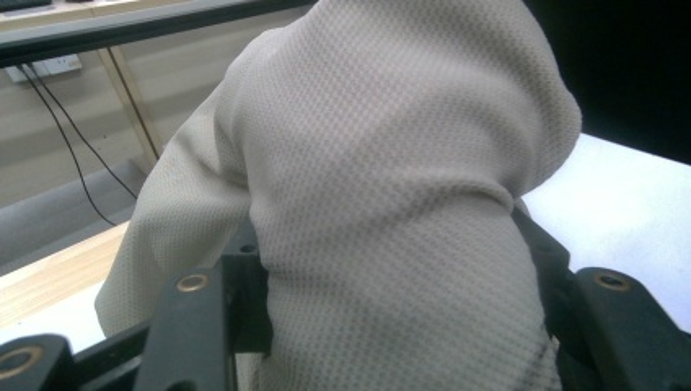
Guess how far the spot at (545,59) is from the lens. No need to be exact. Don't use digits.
seven centimetres
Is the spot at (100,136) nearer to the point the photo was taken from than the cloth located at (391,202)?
no
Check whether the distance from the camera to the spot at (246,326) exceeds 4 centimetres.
yes
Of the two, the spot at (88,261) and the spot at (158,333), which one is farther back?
the spot at (88,261)
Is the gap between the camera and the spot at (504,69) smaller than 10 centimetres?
yes
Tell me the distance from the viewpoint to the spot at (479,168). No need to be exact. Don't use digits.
seven centimetres
